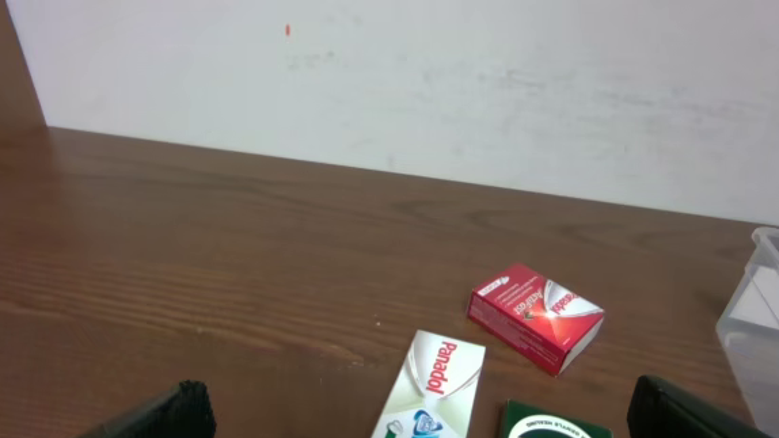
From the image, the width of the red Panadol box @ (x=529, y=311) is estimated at 0.089 m.
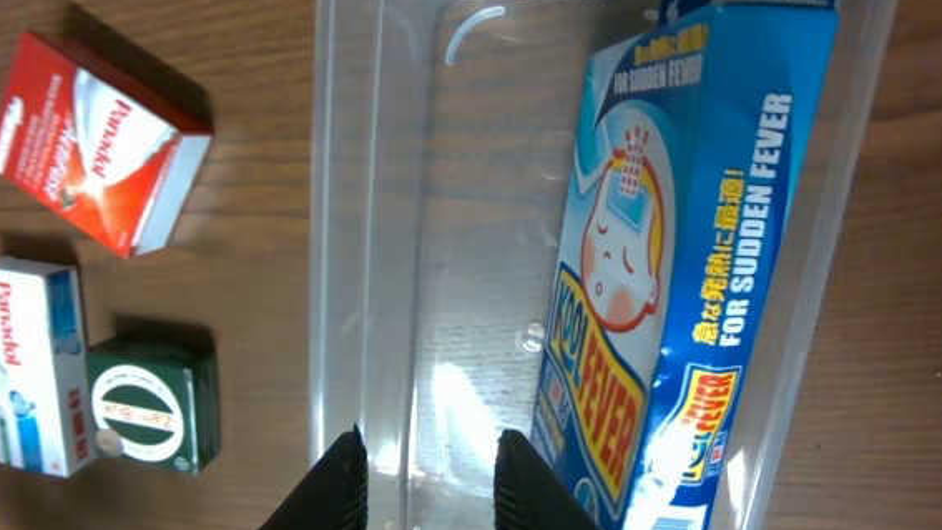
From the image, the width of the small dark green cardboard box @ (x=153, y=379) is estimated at 0.065 m.
